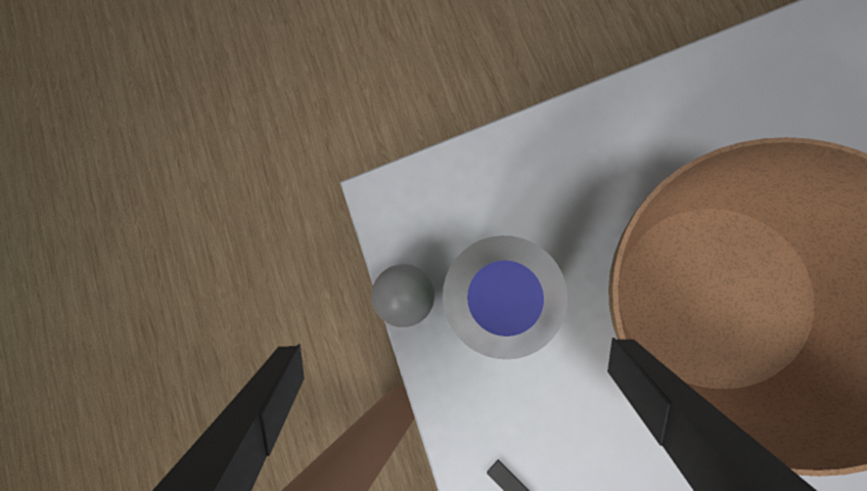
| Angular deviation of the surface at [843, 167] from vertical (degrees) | 9 |
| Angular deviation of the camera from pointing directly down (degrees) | 11 |
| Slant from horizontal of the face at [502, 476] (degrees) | 1 |
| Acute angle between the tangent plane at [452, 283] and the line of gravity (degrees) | 34 |
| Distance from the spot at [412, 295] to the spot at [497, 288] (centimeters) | 10.3 |
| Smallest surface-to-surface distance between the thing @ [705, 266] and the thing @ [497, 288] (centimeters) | 2.4 |
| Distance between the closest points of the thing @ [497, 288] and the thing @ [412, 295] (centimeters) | 1.5 |
